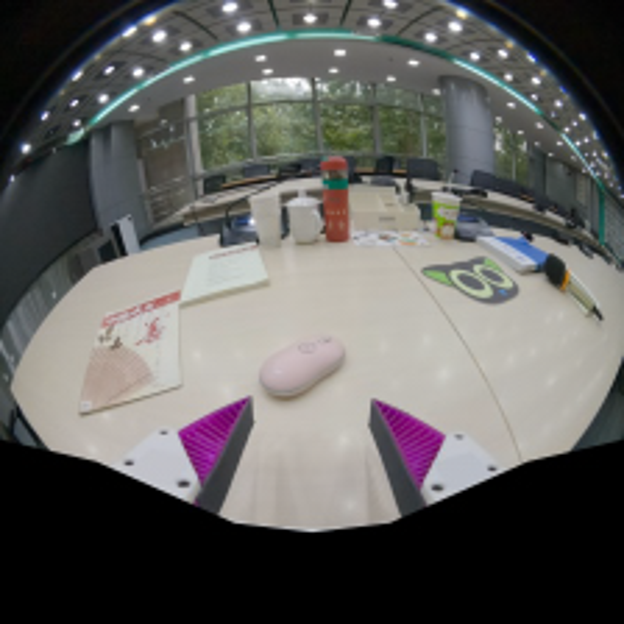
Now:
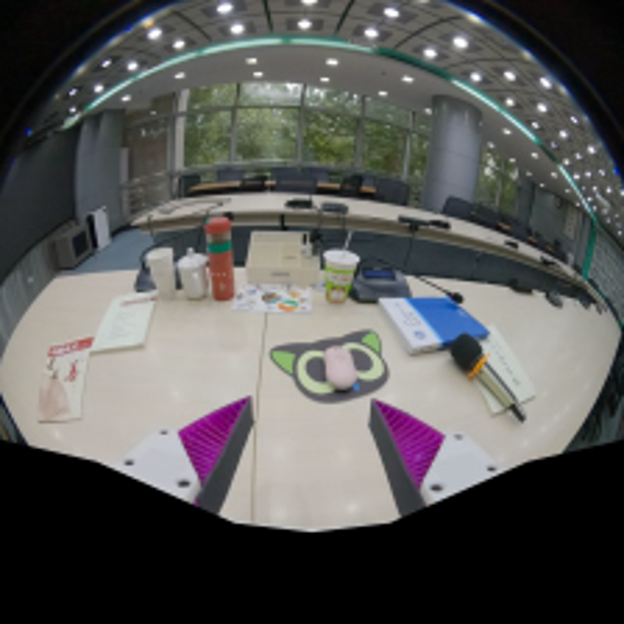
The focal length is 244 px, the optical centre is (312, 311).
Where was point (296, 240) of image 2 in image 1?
[390, 192]
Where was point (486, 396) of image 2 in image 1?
[576, 302]
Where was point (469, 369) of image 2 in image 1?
[559, 283]
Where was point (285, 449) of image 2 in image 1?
[490, 342]
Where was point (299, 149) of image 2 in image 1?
[319, 140]
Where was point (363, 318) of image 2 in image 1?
[473, 249]
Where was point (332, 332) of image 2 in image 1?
[460, 258]
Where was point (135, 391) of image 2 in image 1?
[281, 325]
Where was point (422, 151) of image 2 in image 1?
[433, 133]
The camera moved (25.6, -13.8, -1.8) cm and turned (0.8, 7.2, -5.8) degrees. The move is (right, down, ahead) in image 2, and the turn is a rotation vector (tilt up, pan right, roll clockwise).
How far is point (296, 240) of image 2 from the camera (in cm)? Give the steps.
In image 1: (390, 192)
Lens distortion: too large to triangulate
Depth ≈ 77.3 cm
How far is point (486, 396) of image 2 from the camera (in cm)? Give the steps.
In image 1: (576, 302)
Lens distortion: too large to triangulate
Depth ≈ 40.8 cm
